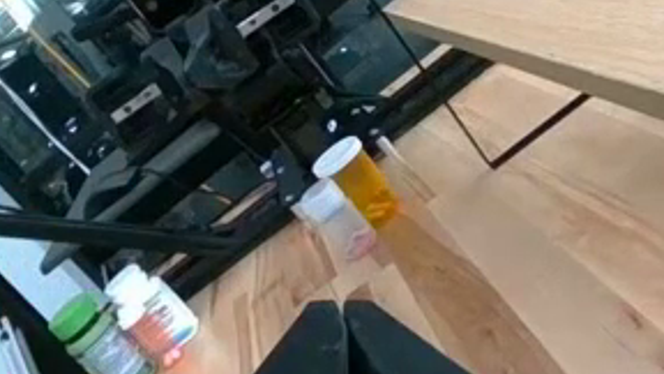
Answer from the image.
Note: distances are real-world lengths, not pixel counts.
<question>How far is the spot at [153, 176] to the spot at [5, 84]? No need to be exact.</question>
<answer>About 289 cm apart.</answer>
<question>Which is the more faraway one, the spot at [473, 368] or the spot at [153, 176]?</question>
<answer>The spot at [153, 176] is deeper.</answer>
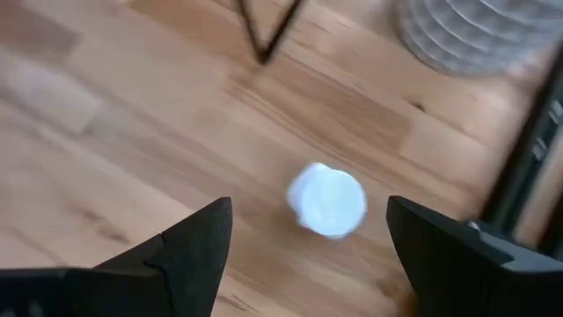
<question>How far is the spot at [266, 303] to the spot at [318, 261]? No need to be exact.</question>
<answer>About 6 cm apart.</answer>
